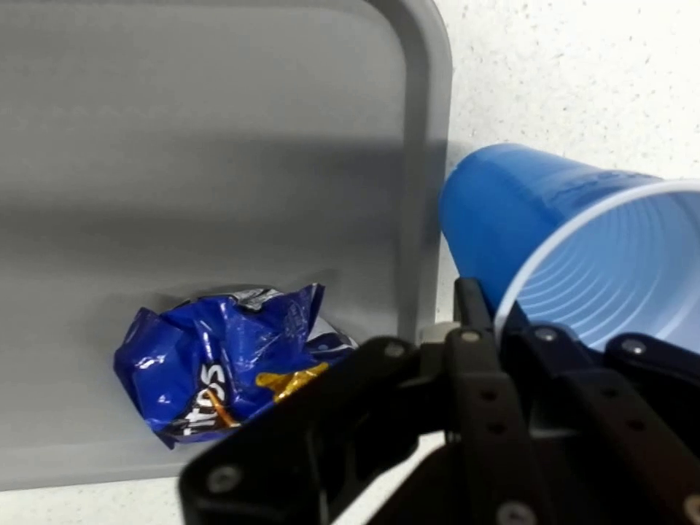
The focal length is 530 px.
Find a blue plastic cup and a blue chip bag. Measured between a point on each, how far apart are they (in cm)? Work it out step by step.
Blue plastic cup: pixel (620, 250), depth: about 21.5 cm
Blue chip bag: pixel (214, 358), depth: about 27.9 cm
Offset across the image: about 19.2 cm
Depth offset = 27.9 - 21.5 = 6.4 cm
Total distance = sqrt(offset across the image^2 + depth offset^2) = sqrt(19.2^2 + 6.4^2) = 20.2 cm
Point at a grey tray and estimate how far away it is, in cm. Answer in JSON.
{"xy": [176, 148], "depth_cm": 27.0}
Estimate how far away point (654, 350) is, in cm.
12.1
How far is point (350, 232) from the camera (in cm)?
30.3
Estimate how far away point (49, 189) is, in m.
0.27
